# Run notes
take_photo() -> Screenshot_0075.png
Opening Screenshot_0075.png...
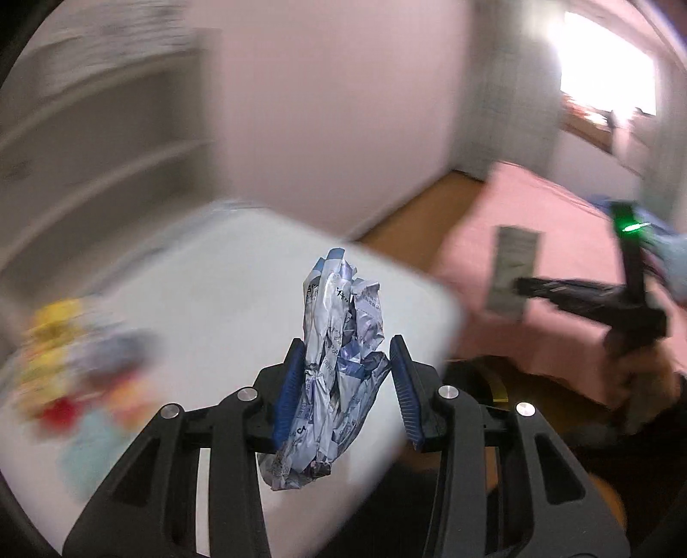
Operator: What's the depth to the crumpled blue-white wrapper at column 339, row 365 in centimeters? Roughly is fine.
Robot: 11 cm
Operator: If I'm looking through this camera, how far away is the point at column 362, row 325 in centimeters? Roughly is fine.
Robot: 12 cm
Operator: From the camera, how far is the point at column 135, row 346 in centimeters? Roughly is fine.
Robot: 21 cm
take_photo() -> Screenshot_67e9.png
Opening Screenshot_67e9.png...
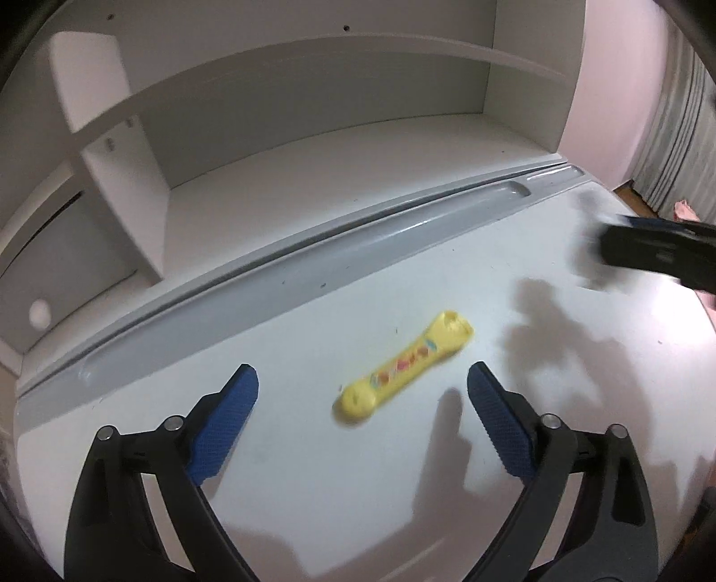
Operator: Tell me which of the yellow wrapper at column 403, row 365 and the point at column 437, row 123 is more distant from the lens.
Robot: the point at column 437, row 123
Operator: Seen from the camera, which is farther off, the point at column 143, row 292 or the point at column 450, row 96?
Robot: the point at column 450, row 96
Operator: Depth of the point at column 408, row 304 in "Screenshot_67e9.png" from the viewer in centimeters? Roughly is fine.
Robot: 15 cm
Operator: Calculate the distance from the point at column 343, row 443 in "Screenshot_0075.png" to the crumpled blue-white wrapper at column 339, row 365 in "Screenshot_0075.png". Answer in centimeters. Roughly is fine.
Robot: 4 cm
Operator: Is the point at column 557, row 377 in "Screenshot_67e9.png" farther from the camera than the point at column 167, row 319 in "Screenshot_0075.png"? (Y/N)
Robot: N
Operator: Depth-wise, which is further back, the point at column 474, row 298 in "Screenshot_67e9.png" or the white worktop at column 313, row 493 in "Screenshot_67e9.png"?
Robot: the point at column 474, row 298 in "Screenshot_67e9.png"
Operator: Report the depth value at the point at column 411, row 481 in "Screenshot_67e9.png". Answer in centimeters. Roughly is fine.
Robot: 10 cm
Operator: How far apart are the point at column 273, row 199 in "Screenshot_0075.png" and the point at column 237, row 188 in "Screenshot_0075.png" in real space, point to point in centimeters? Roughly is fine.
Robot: 15 cm
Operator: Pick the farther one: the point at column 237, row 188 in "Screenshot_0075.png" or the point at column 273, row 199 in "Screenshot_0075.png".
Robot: the point at column 273, row 199 in "Screenshot_0075.png"
